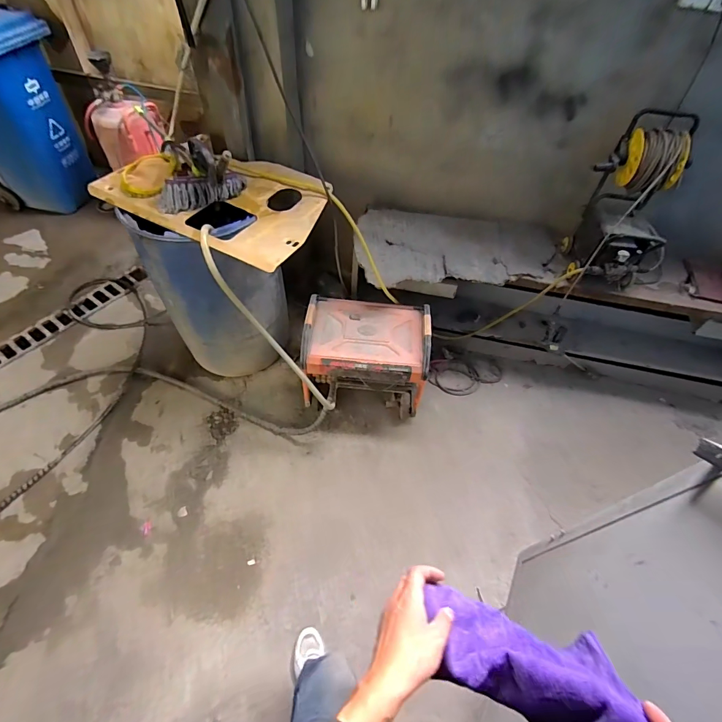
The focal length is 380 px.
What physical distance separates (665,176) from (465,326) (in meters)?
0.951

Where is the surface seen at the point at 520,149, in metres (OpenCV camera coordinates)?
(0.667, -0.885, 1.601)

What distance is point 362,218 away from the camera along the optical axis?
5.801ft

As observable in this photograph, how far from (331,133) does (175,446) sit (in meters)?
1.608

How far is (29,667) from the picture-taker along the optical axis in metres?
1.305

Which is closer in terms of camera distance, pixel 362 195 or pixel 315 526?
pixel 315 526

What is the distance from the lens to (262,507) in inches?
63.99

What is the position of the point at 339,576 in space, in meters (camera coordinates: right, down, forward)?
(-0.082, 0.840, 1.489)

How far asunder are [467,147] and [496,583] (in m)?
1.809

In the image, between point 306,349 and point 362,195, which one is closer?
point 306,349

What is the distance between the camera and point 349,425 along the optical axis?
1.869 metres

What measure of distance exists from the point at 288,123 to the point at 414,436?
1.477 m

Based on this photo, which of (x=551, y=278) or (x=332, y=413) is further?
(x=332, y=413)

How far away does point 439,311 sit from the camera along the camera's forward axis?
2.028 metres

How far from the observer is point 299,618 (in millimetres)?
1411

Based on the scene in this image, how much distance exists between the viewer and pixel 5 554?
1494 millimetres

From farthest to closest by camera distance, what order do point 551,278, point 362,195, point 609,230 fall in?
point 362,195 → point 551,278 → point 609,230

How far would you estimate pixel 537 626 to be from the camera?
36.41 inches

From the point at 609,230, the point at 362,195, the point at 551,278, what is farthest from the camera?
the point at 362,195

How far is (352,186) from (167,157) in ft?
2.653

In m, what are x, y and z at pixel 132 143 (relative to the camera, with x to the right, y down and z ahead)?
(-1.306, -1.243, 2.179)

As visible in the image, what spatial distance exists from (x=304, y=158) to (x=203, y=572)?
1778 millimetres

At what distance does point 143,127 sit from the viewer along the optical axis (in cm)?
216.8
